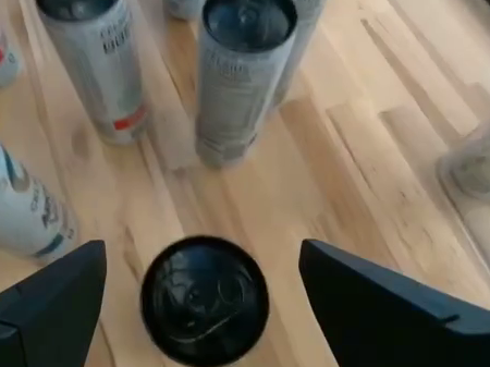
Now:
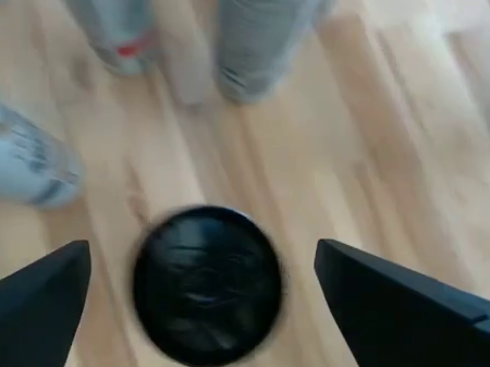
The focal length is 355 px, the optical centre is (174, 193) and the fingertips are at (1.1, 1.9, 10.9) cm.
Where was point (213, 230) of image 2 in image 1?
[209, 255]
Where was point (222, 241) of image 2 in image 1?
[216, 265]
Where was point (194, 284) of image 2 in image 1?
[194, 300]
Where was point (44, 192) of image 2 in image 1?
[48, 243]
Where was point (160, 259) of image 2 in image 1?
[165, 280]
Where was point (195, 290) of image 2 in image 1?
[195, 304]
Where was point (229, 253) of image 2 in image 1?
[222, 273]
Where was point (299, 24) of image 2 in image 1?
[263, 104]
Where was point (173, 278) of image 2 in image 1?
[176, 295]
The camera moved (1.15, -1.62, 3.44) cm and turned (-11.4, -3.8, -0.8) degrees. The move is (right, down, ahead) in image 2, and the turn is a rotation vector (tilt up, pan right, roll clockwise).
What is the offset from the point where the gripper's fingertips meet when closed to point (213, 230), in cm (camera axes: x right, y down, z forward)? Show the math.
Match in image 1: (209, 255)
Lens distortion: small
With the camera's turn undone = (209, 255) rotated by (11.4, 3.8, 0.8) degrees = (232, 185)
Shift in y = 185 - 230 = -45 px
Pixels from centre = 185 - 193 = -8 px
Depth = (focal length · move down - pixels from centre · move ahead) / shift = (355 · (-1.62) - (-8) · 3.44) / (-45) = (-575.1 - (-27.52)) / (-45) = -547.58 / (-45) = 12.2 cm
Right of the camera = (x - centre x) · depth / focal length = (213 - 174) · 12.2 / 355 = 1.3 cm
Down from the camera = (y - centre y) · depth / focal length = (230 - 193) · 12.2 / 355 = 1.3 cm
Offset = (right, down, depth) - fingertips = (1.3, 1.3, 12.2) - (1.1, 1.9, 10.9) = (0.2, -0.6, 1.3) cm
Would closing now pinch that exact spot? maybe
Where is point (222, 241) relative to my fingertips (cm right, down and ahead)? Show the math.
Match in image 1: (216, 265)
Lens distortion: small
With the camera's turn undone = (216, 265) rotated by (11.4, 3.8, 0.8) degrees = (239, 194)
Shift in y = 194 - 241 = -47 px
Pixels from centre = 194 - 193 = 1 px
Depth = (focal length · move down - pixels from centre · move ahead) / shift = (355 · (-1.62) - 1 · 3.44) / (-47) = (-575.1 - 3.44) / (-47) = -578.54 / (-47) = 12.3 cm
Right of the camera = (x - centre x) · depth / focal length = (222 - 174) · 12.3 / 355 = 1.7 cm
Down from the camera = (y - centre y) · depth / focal length = (241 - 193) · 12.3 / 355 = 1.7 cm
Offset = (right, down, depth) - fingertips = (1.7, 1.7, 12.3) - (1.1, 1.9, 10.9) = (0.6, -0.2, 1.4) cm
Would closing now pinch that exact spot? maybe
